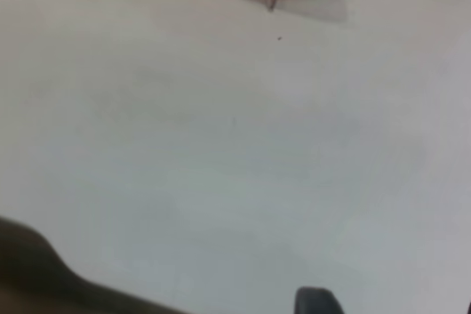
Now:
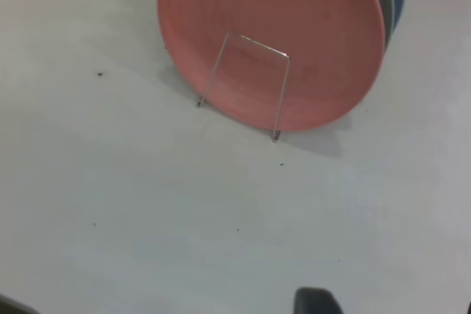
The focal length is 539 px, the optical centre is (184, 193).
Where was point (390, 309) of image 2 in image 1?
[398, 188]
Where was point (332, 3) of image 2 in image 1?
out of view
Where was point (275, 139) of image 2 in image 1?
[270, 8]
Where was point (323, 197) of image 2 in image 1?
[326, 71]
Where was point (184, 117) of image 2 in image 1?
out of view
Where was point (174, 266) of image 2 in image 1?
[169, 166]
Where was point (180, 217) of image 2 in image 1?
[171, 111]
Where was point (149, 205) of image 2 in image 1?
[137, 101]
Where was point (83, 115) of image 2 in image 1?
[51, 1]
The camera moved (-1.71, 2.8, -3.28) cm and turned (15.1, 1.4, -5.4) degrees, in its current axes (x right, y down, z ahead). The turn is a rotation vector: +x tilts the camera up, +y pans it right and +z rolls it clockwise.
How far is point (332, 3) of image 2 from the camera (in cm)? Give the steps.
In image 1: out of view, so can't triangulate
Depth ≈ 45.1 cm
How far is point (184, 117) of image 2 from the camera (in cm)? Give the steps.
In image 1: out of view, so can't triangulate
Depth ≈ 53.7 cm
